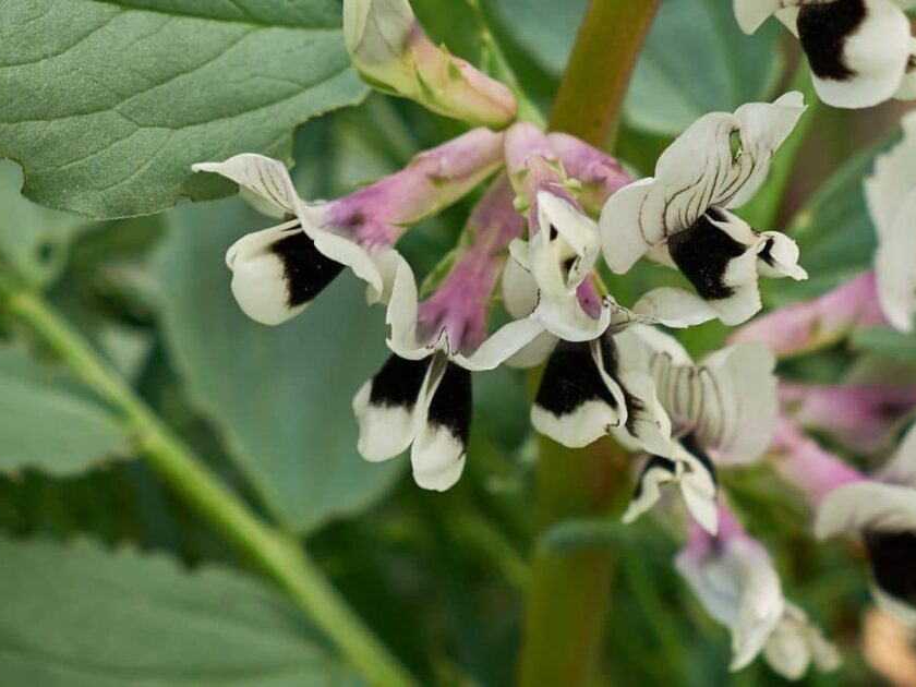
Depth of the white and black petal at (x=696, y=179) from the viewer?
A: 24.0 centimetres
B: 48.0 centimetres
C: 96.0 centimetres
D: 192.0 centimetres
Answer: A
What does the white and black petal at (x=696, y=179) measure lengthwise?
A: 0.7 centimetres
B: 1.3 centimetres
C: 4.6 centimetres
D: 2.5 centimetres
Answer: D
